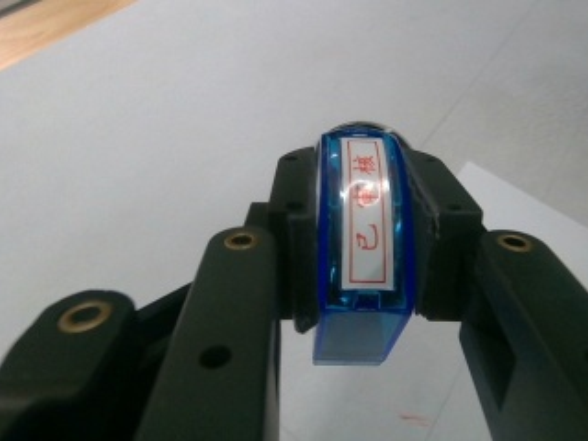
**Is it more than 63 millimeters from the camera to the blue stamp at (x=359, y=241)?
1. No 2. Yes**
2.

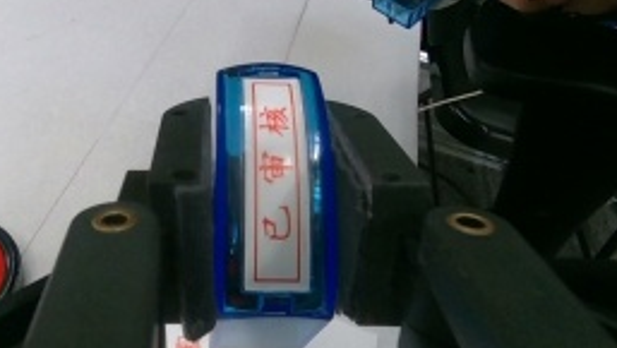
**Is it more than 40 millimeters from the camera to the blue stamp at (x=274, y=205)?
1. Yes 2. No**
1.

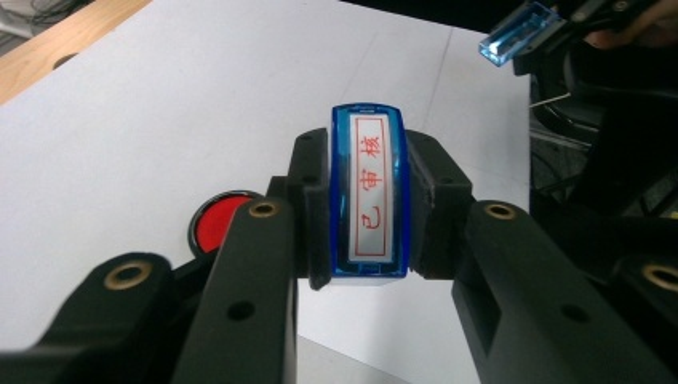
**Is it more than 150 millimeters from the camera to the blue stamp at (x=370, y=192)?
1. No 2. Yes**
1.

